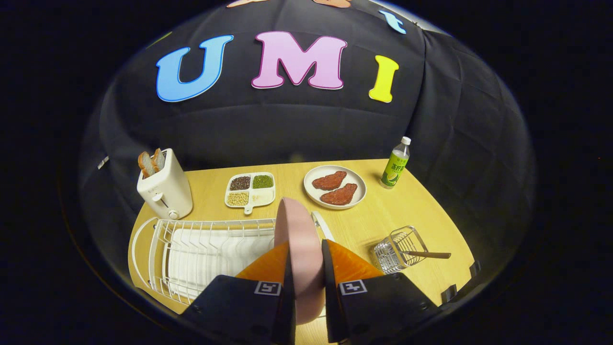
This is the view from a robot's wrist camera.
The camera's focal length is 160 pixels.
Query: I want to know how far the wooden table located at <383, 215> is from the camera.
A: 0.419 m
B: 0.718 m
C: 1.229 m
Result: A: 0.419 m
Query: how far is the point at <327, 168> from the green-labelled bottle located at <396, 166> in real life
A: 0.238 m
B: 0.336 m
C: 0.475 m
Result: A: 0.238 m
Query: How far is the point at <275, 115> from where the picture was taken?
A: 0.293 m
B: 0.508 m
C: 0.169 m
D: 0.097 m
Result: B: 0.508 m
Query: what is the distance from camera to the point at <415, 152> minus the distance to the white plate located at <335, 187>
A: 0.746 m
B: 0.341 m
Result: B: 0.341 m
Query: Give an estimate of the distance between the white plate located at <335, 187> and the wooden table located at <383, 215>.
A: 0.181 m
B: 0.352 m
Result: A: 0.181 m
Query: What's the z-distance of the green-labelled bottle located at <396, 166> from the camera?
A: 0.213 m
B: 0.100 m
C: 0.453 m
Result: C: 0.453 m
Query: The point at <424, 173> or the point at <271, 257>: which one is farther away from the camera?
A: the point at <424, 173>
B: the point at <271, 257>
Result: A: the point at <424, 173>
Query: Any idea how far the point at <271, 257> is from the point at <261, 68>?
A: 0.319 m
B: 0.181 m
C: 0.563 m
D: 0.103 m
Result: C: 0.563 m
